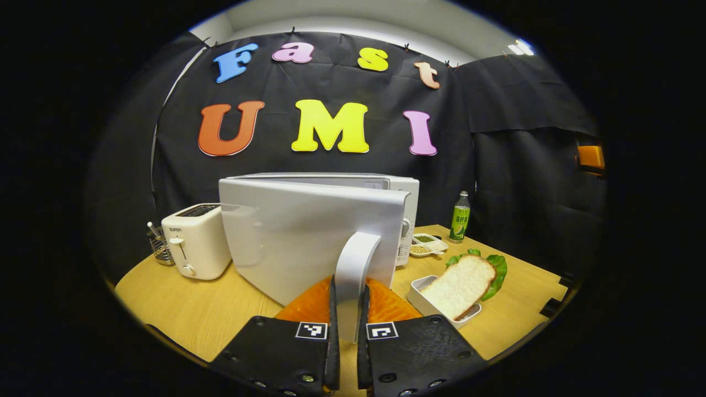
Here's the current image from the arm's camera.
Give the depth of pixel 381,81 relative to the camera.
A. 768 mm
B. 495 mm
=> A
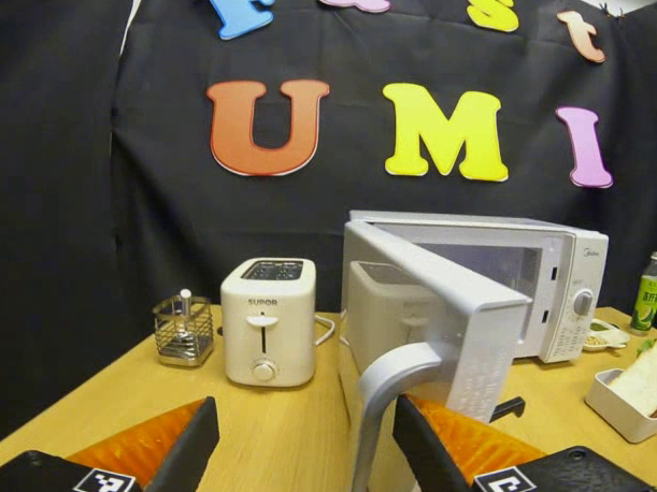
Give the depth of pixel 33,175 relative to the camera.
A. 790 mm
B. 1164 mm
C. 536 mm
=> C
